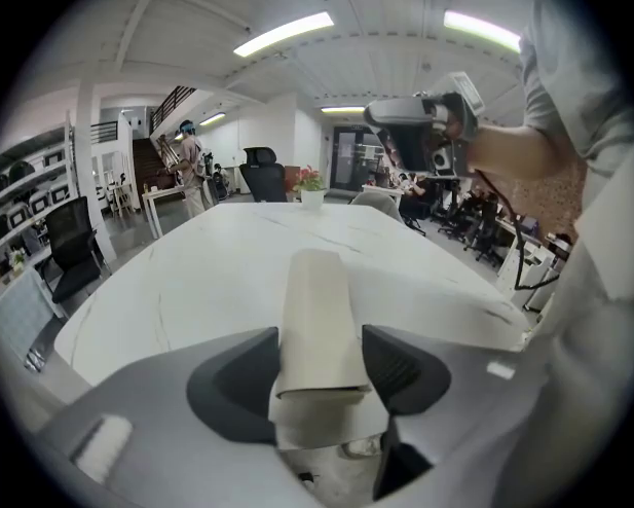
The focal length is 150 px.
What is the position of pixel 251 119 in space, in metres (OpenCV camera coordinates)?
(-1.741, -3.536, 3.090)

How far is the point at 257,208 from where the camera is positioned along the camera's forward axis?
0.54 meters

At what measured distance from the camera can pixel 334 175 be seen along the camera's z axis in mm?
5270

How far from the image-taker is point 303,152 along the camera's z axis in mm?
3552

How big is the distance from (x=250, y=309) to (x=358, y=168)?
5869 millimetres

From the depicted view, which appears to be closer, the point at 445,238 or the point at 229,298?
the point at 229,298

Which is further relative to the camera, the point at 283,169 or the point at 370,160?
the point at 370,160

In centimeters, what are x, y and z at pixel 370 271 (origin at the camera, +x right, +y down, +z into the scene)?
(8.6, 2.9, 23.8)

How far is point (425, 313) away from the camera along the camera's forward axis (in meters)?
0.16

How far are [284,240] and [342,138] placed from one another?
5.93 m

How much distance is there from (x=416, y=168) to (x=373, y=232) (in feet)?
0.69

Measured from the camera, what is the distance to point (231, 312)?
0.15 m

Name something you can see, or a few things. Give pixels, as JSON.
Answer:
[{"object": "case", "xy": [314, 312]}]

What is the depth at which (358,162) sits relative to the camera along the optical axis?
482.5 centimetres

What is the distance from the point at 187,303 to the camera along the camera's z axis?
0.501 ft

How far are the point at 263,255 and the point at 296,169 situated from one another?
368.0 centimetres

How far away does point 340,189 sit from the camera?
17.937 feet

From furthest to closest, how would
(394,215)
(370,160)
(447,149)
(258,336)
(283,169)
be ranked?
(370,160) > (283,169) > (394,215) > (447,149) > (258,336)
